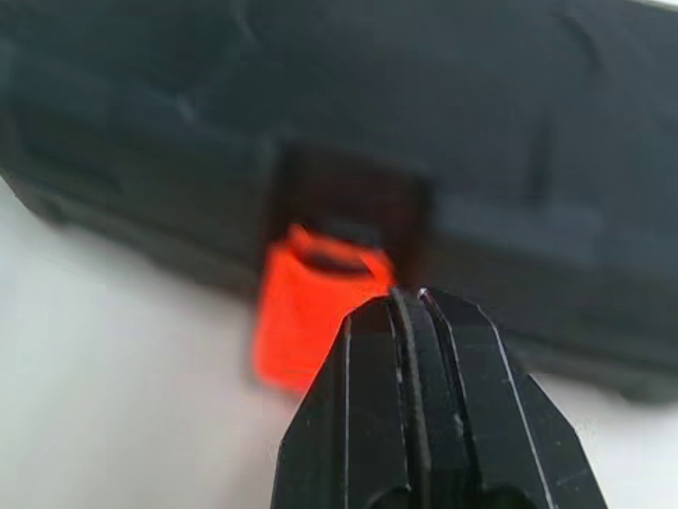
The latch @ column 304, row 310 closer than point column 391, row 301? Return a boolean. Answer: False
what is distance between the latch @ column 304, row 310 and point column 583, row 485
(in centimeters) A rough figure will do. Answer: Straight line: 8 cm.
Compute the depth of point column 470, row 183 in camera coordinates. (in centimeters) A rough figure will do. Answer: Close to 12 cm.
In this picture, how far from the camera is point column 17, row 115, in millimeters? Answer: About 140 mm.
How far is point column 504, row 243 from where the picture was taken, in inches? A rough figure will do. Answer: 4 in, roughly.
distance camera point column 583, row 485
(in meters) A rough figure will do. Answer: Estimated at 0.05 m.
